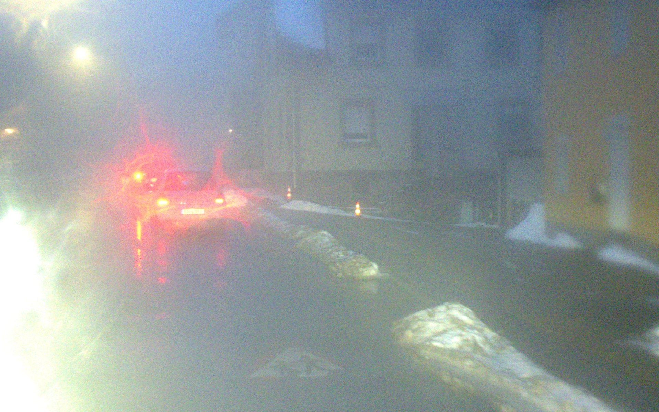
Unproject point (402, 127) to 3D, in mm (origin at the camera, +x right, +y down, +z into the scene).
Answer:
(2563, -2510, 39969)

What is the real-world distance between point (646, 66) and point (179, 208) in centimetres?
1020

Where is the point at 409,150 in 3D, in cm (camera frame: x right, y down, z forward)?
(280, -173, 4000)

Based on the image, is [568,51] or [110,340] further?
[568,51]

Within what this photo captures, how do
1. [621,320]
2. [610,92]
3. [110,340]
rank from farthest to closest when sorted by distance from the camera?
[610,92], [621,320], [110,340]

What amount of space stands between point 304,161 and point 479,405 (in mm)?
31260

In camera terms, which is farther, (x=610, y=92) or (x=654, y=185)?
(x=610, y=92)

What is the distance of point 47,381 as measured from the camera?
29.0 ft

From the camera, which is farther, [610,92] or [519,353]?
[610,92]

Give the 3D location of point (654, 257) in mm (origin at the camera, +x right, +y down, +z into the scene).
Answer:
(6175, 1039, 22227)

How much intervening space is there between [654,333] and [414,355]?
326 cm

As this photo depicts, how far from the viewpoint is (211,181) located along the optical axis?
25.7 meters

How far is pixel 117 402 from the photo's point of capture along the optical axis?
810 cm

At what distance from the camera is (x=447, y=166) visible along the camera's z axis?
39.0 m

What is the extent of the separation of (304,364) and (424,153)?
3043 cm

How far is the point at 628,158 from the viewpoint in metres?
24.1

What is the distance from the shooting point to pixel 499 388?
8839 millimetres

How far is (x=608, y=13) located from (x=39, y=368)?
18.4 metres

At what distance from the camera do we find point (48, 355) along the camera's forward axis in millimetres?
10031

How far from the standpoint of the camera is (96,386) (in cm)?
871

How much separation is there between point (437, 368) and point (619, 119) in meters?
15.5

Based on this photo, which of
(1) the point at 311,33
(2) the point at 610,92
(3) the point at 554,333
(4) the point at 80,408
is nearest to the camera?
(4) the point at 80,408

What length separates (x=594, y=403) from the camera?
26.6 ft
